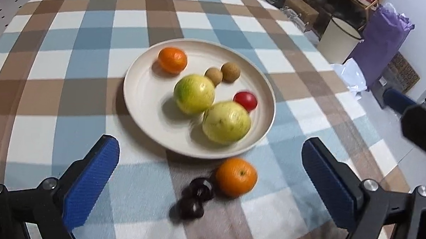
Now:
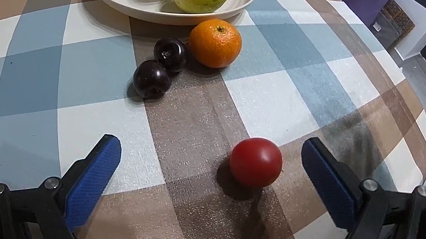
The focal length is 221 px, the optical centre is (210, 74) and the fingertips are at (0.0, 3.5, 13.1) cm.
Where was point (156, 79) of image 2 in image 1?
[193, 212]
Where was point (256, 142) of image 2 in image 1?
out of view
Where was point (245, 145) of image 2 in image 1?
out of view
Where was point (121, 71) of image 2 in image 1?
[162, 195]
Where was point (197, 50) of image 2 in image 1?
[222, 185]
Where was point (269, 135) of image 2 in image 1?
out of view
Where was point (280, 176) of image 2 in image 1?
out of view
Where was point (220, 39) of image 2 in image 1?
[241, 180]
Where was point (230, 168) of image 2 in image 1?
out of view
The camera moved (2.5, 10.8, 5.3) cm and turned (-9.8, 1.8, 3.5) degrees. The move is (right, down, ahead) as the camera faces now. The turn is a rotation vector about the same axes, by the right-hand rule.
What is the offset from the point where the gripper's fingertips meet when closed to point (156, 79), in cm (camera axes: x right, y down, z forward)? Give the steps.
In image 1: (193, 212)
Lens distortion: too large to triangulate
Depth ≈ 16.4 cm
Right of the camera = (x - centre x) * depth / focal length = (156 - 210) * 16.4 / 221 = -4.0 cm
Down from the camera = (y - centre y) * depth / focal length = (79 - 74) * 16.4 / 221 = 0.4 cm
Offset = (right, down, depth) - fingertips = (-4.0, 0.4, 16.4) - (0.0, 3.5, 13.1) = (-4.0, -3.1, 3.3) cm
Between the fingers? no
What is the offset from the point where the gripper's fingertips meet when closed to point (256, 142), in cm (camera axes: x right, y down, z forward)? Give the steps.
In image 1: out of view, so can't triangulate
Depth ≈ 14.2 cm
Right of the camera ≈ 3.2 cm
Down from the camera ≈ 4.7 cm
Offset = (right, down, depth) - fingertips = (3.2, 4.7, 14.2) - (0.0, 3.5, 13.1) = (3.2, 1.2, 1.1) cm
Between the fingers? maybe
